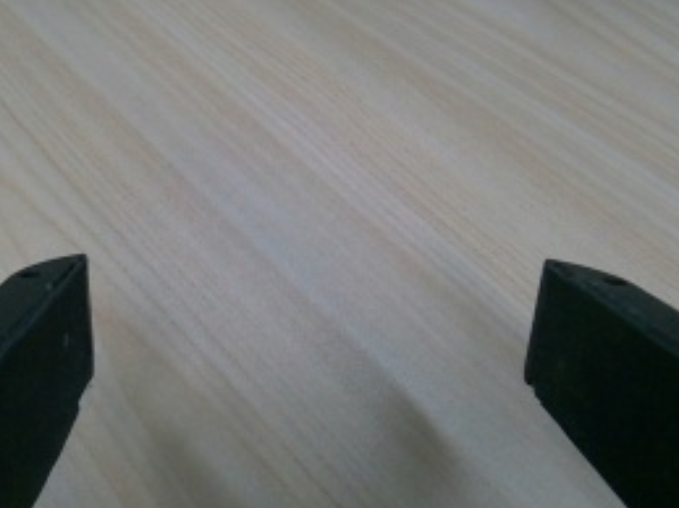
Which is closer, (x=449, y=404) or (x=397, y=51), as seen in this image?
(x=449, y=404)

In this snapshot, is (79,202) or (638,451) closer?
(638,451)

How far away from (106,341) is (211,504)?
0.137 feet

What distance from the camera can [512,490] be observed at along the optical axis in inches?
4.91

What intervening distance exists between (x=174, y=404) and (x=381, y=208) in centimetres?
7.2

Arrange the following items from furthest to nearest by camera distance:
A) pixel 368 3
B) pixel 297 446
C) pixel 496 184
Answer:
1. pixel 368 3
2. pixel 496 184
3. pixel 297 446

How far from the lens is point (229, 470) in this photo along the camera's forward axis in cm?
11.5

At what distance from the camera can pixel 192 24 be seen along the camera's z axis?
172 millimetres

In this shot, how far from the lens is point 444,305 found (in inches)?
5.59

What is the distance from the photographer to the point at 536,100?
18.0 cm

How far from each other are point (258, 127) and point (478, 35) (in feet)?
0.270

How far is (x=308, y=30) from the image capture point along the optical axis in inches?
7.06

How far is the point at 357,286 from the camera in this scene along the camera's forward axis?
0.460ft

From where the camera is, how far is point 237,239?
0.460 ft

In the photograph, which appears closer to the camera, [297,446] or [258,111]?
[297,446]

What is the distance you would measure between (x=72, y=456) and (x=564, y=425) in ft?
0.300

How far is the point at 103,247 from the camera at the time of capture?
5.21 inches

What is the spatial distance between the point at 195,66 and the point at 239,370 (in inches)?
3.67

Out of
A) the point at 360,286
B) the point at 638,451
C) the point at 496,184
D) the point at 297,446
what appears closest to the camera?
the point at 638,451

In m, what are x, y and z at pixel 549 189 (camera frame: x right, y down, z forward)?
(0.056, -0.018, 0.165)

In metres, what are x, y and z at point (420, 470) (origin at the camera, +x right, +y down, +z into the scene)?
(0.016, 0.045, 0.123)

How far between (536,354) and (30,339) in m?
0.079

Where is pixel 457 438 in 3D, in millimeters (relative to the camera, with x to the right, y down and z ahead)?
(25, 40, 128)
